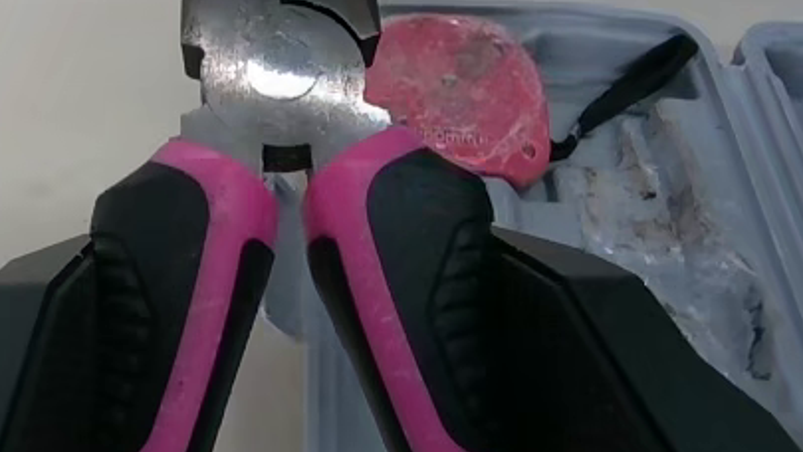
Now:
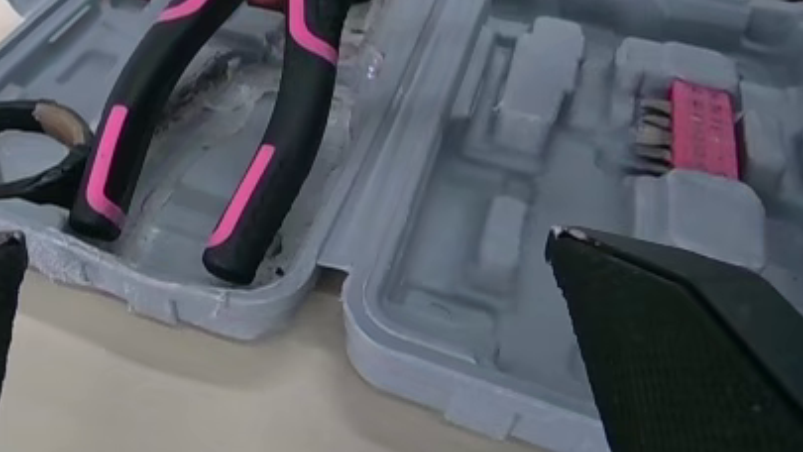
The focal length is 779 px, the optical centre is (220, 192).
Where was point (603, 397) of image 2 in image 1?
on the gripper
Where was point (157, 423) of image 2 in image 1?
out of view
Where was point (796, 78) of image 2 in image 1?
out of view
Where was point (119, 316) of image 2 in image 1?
out of view
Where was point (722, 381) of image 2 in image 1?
on the gripper
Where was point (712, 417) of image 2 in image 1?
on the gripper
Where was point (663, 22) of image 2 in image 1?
out of view
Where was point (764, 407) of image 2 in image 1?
on the gripper
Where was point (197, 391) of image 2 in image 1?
out of view
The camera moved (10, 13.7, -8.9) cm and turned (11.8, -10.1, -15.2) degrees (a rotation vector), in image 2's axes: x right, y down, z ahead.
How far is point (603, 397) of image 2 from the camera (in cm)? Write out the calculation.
Match in image 1: it moves with the camera, so can't triangulate
Depth by eye ≈ 9.1 cm
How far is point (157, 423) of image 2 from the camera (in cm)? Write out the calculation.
Match in image 1: out of view, so can't triangulate
Depth by eye ≈ 17.6 cm
